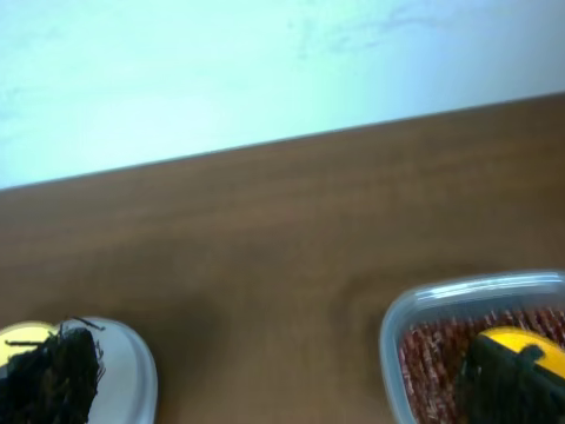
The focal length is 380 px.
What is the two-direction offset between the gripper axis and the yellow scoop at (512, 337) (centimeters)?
Right 16.0 centimeters and down 11.9 centimeters.
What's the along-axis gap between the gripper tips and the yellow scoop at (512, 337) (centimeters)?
~13.4 centimeters.
